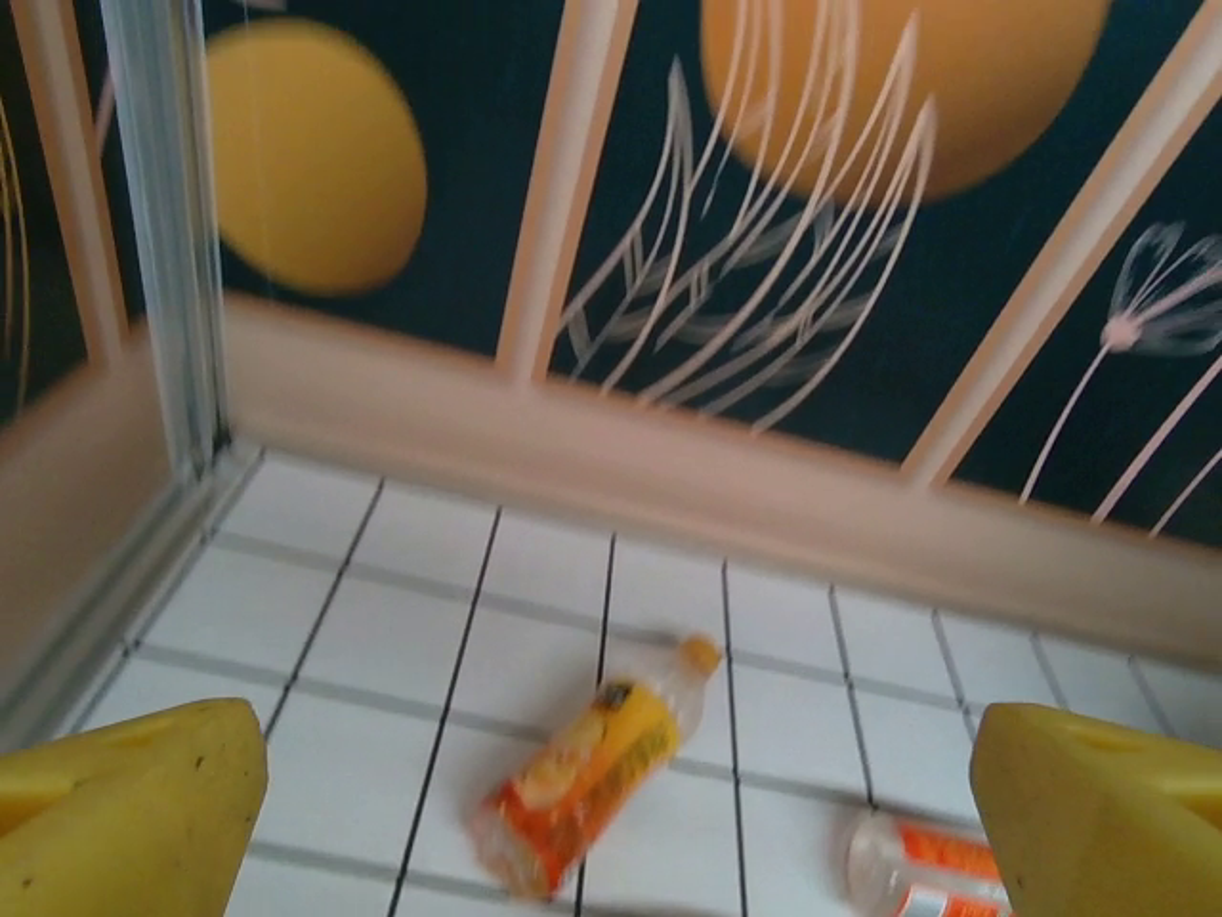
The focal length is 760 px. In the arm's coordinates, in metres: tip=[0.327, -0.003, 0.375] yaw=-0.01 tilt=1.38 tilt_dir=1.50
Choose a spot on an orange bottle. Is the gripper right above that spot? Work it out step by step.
Orange bottle: at (589, 770)
Where the gripper would land: below the image
Gap right in the image ≈ 0.069 m
Gap up in the image ≈ 0.173 m
Image right, in the arm's axes = (cos(yaw), sin(yaw)) = (cos(-0.01), sin(-0.01)) = (1.000, -0.010)
Image up, in the arm's axes = (-sin(yaw), cos(yaw)) = (0.010, 1.000)
Move = gap right × image right + gap up × image up = 0.069 × (1.000, -0.010) + 0.173 × (0.010, 1.000) = (0.071, 0.172) m
Target = tip + move = (0.327, -0.003) + (0.071, 0.172) = (0.398, 0.169) m
Distance to move = √(0.071² + 0.172²) = 0.186 m
Lined up (within 0.02 m)? 0.186 ≥ 0.02, so no
